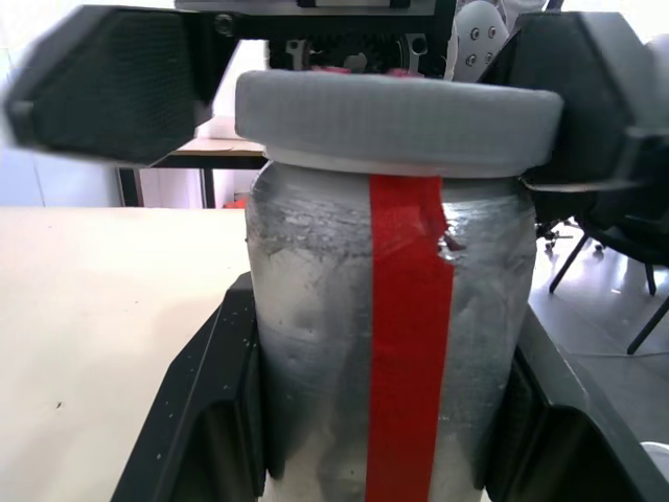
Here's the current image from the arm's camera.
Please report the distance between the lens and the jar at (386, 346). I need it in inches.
2.2 inches or so.
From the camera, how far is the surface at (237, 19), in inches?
3.7 inches from the camera.
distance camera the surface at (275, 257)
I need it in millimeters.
I'd estimate 60 millimeters.
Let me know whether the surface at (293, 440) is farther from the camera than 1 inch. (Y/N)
Y
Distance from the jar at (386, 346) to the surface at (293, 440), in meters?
Just about 0.023 meters.
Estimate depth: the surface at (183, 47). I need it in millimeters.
About 78 millimeters from the camera.
